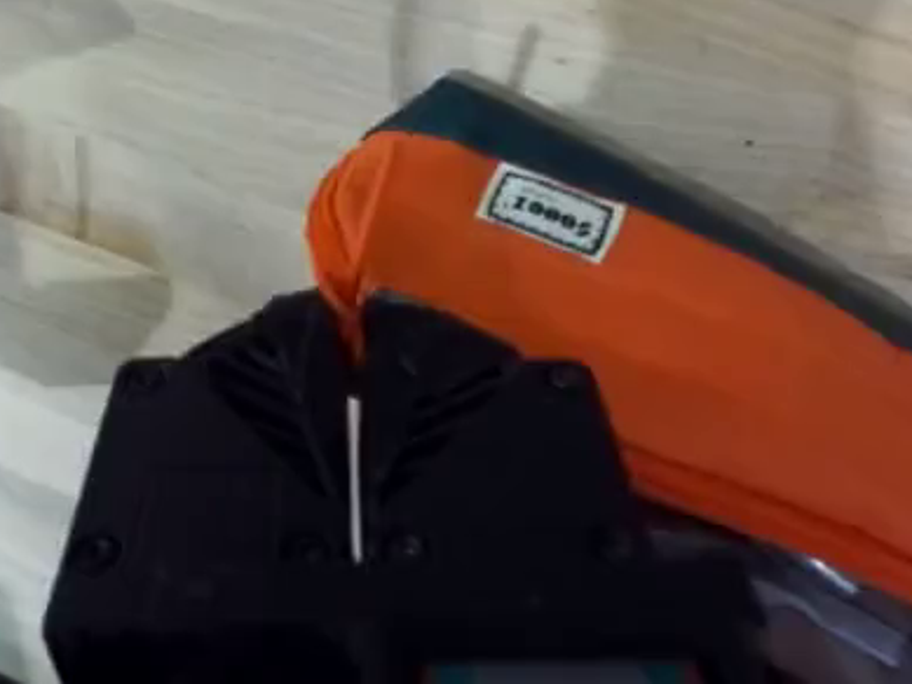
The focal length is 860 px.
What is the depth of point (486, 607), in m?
0.102
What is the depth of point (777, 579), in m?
0.251
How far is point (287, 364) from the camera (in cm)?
14.8
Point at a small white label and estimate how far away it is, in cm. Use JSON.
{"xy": [533, 204], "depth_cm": 23.6}
